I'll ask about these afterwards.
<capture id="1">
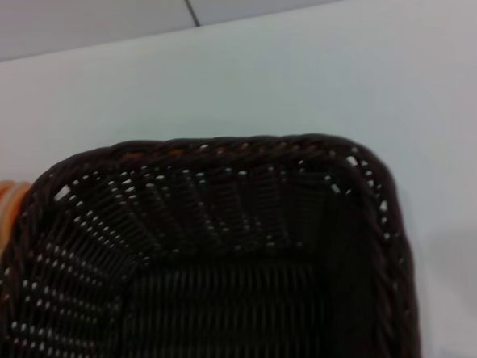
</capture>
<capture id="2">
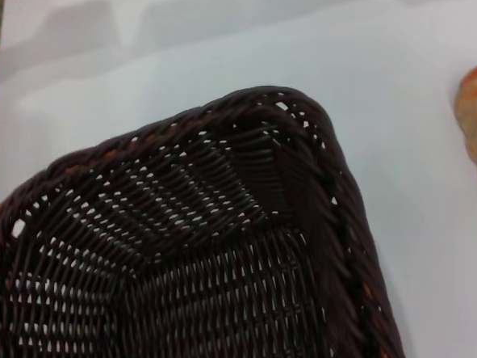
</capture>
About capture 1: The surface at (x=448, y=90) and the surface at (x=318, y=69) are 0.102 metres apart.
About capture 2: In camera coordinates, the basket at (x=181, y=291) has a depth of 0.330 metres.
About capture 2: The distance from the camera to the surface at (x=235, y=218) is 0.342 metres.
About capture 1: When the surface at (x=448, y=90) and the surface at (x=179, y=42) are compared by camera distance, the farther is the surface at (x=179, y=42).
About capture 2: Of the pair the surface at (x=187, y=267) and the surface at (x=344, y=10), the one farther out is the surface at (x=344, y=10).
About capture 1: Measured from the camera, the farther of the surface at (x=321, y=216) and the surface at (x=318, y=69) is the surface at (x=318, y=69).
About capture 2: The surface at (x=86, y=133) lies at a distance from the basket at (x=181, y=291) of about 0.151 metres.
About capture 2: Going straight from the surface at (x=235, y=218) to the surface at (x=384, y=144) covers 0.134 metres.
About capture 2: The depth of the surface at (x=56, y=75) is 0.419 metres.
